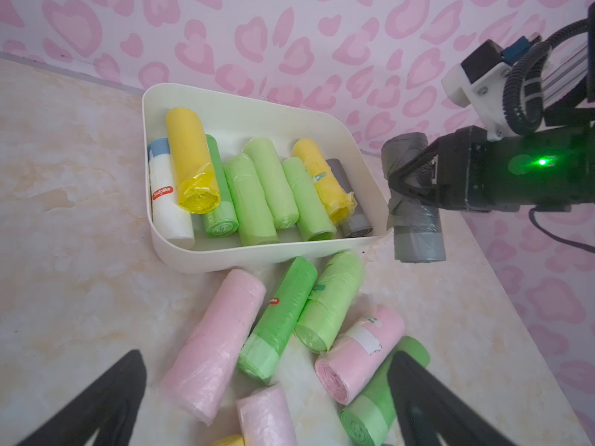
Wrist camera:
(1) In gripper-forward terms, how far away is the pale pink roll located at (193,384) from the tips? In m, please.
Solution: 0.073 meters or so.
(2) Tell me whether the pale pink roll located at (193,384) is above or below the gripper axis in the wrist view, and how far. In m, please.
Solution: Move 0.131 meters down.
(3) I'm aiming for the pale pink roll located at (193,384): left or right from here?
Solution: The answer is left.
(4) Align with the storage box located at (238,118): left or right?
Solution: From what I can see, left.
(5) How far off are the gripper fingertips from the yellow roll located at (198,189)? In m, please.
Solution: roughly 0.216 meters
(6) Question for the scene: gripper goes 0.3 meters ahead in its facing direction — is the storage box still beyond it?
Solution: yes
